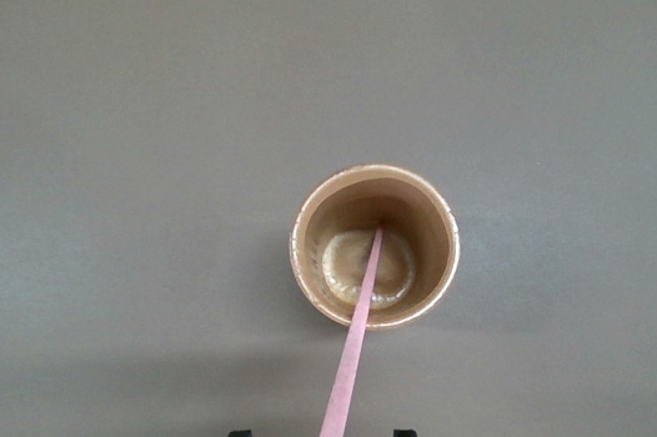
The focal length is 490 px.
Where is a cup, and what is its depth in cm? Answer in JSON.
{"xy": [366, 196], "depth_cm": 27.6}
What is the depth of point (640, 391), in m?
0.35
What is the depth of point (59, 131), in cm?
36.4
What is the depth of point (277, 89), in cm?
36.3
